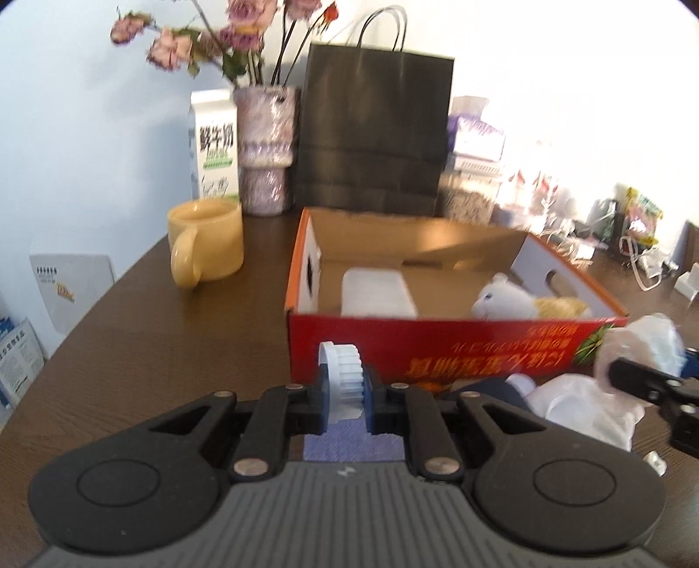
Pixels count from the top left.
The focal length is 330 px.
Of the two, the red cardboard box located at column 437, row 345 and the black paper bag located at column 371, row 131, the one nearest the camera is the red cardboard box.
The camera sees the purple cloth located at column 350, row 446 at a depth of 0.187 meters.
The white packet located at column 378, row 291 is at a depth of 0.299 meters.
The distance between the lens and the surface at column 500, row 211 is 0.586 meters.
The depth offset of the milk carton located at column 216, row 144 relative to the yellow mug located at column 210, row 245 is 0.116 meters.
From the viewpoint of this photo, the surface at column 142, row 382 is 0.226 meters away.
